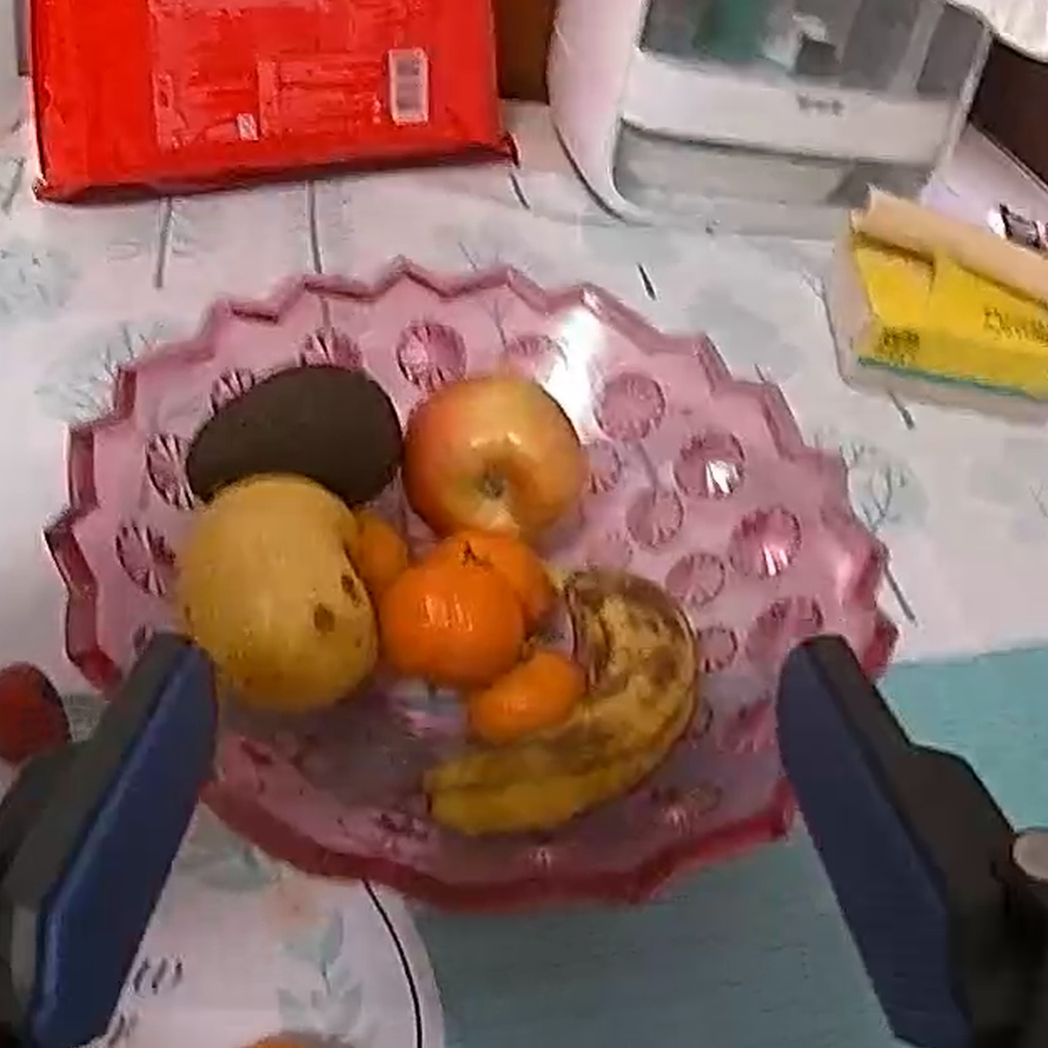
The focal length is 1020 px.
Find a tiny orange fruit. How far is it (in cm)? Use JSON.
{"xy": [478, 546], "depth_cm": 32.1}
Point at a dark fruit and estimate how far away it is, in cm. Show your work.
Location: (329, 426)
Edge pixels: (198, 431), (400, 438)
Span in pixels = √((400 - 198)² + (438 - 431)²) = 202 px
Physical span ≈ 7.0 cm
Depth = focal length · physical span / span in pixels = 1020 · 7.0 / 202 = 35.3 cm
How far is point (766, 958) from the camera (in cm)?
28.1
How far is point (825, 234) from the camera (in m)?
0.657
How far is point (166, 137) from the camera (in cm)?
53.4
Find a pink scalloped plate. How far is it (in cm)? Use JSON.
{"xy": [710, 494], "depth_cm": 39.2}
